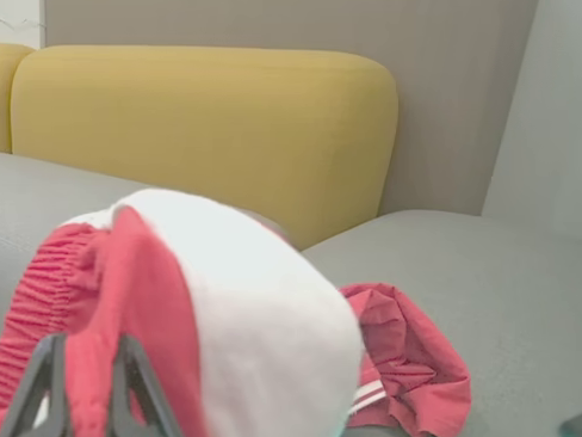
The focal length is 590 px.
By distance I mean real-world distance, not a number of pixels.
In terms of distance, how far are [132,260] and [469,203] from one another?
1.51m

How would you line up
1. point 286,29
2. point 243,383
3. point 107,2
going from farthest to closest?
point 107,2, point 286,29, point 243,383

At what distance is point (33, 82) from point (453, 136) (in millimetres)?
1193

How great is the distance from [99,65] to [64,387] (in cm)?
169.1

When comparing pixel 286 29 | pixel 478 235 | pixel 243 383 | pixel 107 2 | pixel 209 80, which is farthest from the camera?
pixel 107 2

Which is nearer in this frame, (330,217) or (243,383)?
(243,383)

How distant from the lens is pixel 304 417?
111mm

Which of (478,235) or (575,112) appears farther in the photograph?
(575,112)

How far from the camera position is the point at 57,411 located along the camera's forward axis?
77mm

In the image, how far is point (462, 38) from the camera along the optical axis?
1445mm

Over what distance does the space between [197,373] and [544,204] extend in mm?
1696

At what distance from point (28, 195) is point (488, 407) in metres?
0.97

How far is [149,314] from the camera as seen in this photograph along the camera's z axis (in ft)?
0.33

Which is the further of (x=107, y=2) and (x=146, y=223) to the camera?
(x=107, y=2)

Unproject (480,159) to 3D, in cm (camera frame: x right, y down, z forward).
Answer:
(41.5, -13.1, 155.5)

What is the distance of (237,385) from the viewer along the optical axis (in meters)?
0.10

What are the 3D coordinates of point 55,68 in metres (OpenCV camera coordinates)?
(-0.702, -0.469, 1.720)

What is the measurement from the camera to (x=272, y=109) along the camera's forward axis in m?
1.36

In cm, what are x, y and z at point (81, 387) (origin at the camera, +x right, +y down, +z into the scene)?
(-3.1, 2.6, 8.5)

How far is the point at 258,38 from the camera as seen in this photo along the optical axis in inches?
65.85

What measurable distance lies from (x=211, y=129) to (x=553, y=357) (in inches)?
35.52

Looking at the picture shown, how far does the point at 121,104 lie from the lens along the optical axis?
1.58 meters

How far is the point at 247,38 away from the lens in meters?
1.69
